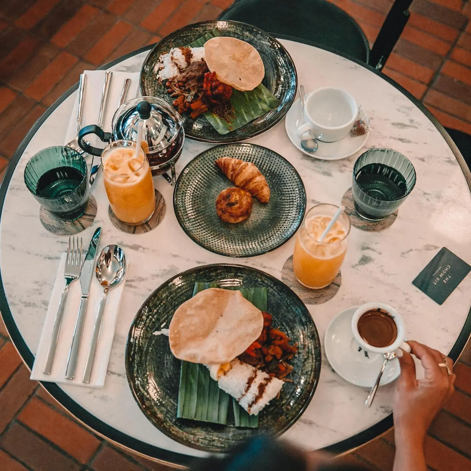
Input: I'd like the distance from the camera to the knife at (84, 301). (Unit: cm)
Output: 107.4 cm
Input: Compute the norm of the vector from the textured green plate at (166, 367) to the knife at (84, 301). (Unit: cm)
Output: 15.6 cm
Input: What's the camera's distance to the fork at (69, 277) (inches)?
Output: 42.9 in
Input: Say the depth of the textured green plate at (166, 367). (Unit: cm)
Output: 103.1 cm
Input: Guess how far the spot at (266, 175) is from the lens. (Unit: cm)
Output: 117.5 cm
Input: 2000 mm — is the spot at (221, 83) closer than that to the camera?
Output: yep
